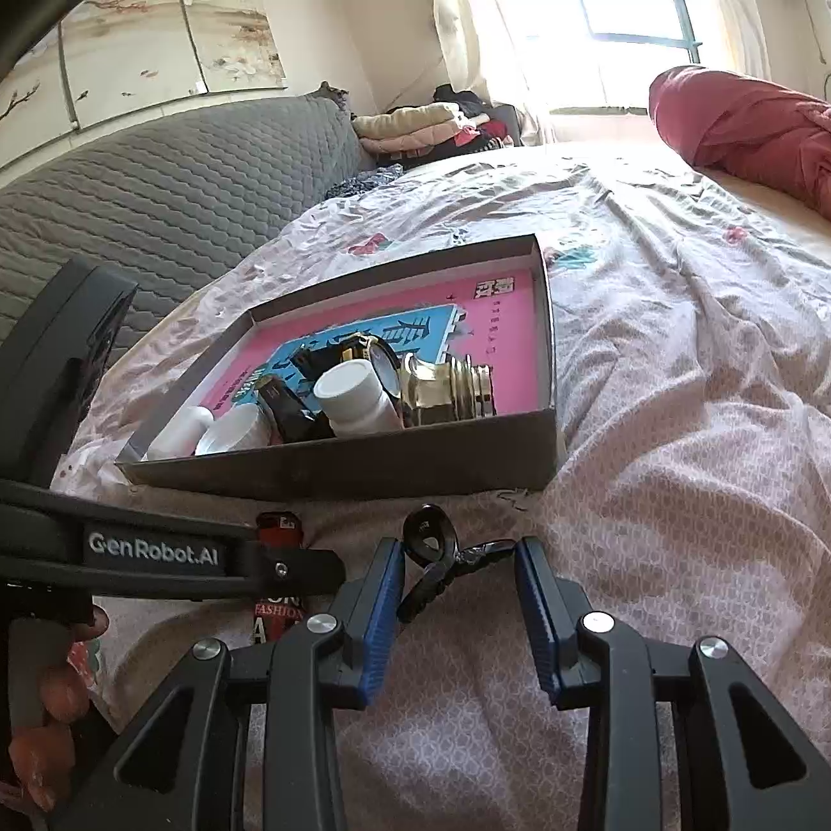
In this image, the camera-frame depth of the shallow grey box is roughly 15 cm.
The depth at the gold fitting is 14 cm.
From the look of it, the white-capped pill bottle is 14 cm from the camera.
